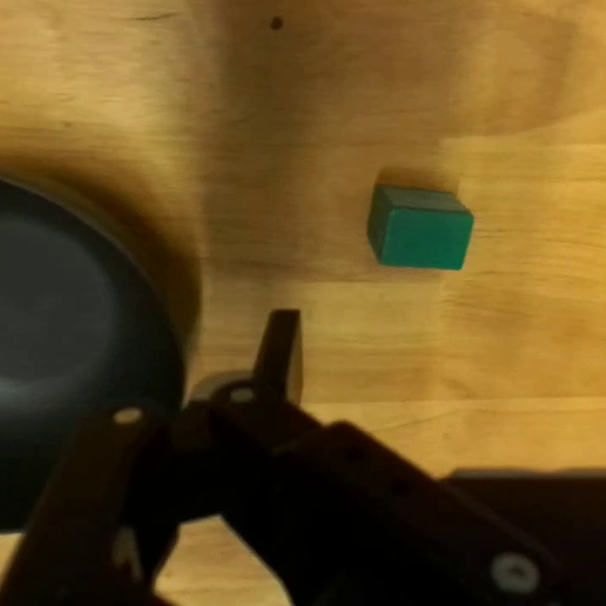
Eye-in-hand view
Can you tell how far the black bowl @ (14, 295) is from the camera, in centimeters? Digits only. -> 29.7
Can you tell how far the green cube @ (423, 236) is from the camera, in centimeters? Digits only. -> 28.2
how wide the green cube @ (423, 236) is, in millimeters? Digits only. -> 50
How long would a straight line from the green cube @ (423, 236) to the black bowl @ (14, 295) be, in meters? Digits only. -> 0.198
